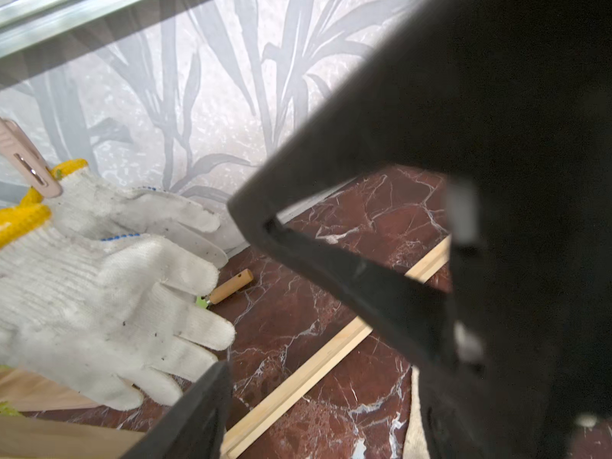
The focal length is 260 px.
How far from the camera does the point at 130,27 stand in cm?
32.4

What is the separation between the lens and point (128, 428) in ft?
1.284

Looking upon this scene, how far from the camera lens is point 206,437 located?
3.24 inches

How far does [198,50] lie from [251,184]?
15.58 inches

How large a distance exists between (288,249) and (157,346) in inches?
7.95

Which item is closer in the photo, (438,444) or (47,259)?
(438,444)

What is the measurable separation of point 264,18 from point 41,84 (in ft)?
0.931

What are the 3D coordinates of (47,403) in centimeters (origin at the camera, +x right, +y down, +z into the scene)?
(-32.9, 20.9, 35.3)

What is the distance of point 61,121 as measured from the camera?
34.7cm

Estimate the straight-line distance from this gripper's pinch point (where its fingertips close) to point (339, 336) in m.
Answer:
0.285

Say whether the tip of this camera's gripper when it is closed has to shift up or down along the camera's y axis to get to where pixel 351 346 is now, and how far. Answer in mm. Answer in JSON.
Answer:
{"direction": "down", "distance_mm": 102}

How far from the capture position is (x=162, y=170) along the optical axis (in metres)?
0.431

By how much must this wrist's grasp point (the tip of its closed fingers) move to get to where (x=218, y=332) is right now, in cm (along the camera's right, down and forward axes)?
(-9.1, 4.4, 16.2)

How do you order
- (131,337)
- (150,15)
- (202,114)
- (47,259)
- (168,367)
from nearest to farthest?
(47,259)
(131,337)
(168,367)
(150,15)
(202,114)

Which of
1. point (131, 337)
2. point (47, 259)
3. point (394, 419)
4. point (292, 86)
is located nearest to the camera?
point (47, 259)

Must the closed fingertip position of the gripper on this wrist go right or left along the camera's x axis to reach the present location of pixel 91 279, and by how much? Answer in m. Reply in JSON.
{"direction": "left", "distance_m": 0.141}

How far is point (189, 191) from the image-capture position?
47.0cm

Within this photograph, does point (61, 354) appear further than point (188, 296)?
No

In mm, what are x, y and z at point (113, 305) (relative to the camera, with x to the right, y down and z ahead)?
(-128, 48, 182)

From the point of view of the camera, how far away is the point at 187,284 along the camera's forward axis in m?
0.232

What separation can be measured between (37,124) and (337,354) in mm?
466

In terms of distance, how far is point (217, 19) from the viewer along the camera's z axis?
35.4 cm

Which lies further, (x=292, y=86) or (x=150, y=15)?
(x=292, y=86)

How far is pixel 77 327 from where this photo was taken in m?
0.170

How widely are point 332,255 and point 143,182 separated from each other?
457 millimetres

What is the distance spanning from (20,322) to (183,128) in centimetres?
32.1

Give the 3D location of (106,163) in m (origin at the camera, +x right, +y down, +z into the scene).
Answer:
(-0.287, -0.090, 0.393)
